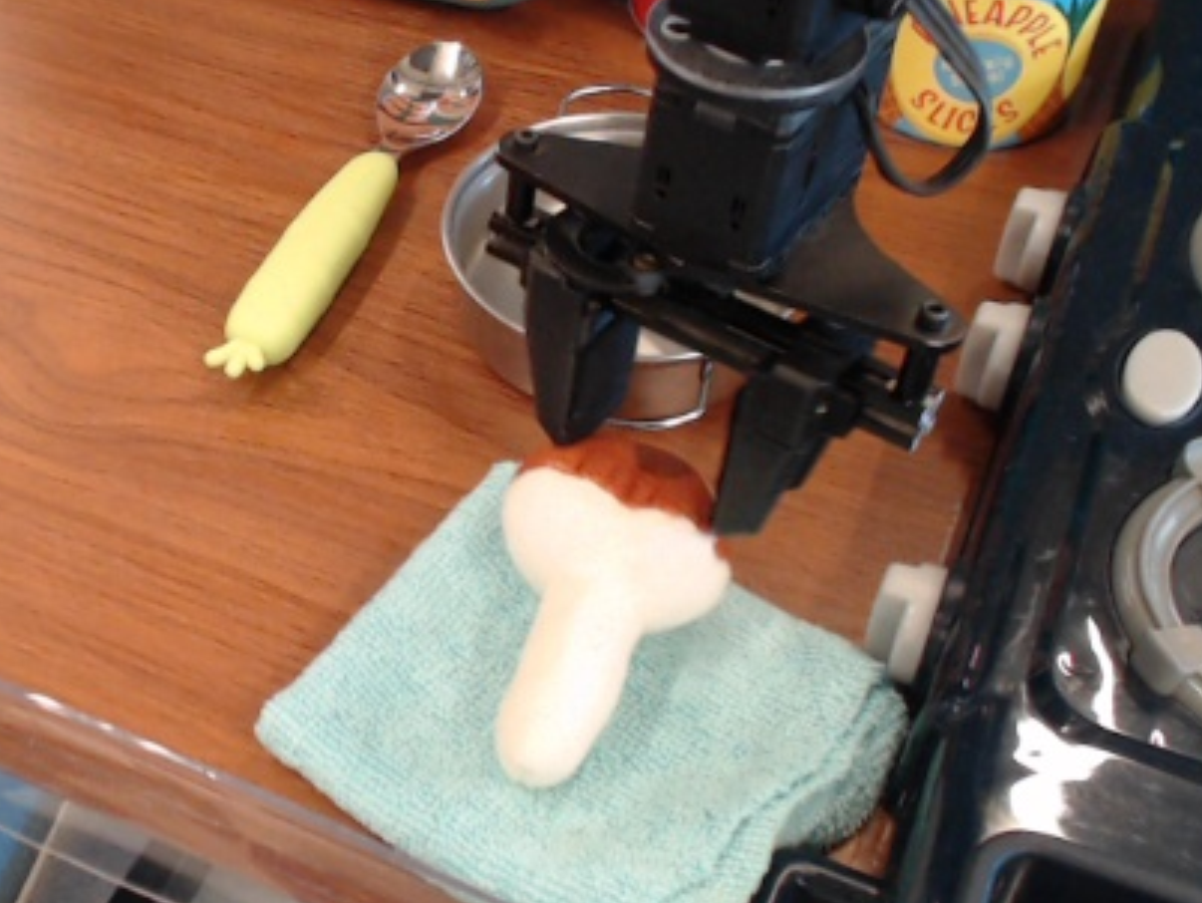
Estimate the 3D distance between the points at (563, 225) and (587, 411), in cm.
4.7
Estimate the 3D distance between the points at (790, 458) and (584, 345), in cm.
5.2
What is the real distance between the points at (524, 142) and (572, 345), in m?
0.044
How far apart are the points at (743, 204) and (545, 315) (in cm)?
5.8
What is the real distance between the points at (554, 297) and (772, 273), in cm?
4.9
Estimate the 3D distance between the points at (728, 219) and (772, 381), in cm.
3.4
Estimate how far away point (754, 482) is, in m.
0.371
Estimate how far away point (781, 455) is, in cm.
36.2
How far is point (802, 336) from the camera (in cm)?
35.5
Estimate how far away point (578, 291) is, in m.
0.376
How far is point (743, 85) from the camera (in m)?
0.318
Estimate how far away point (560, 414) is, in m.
0.400
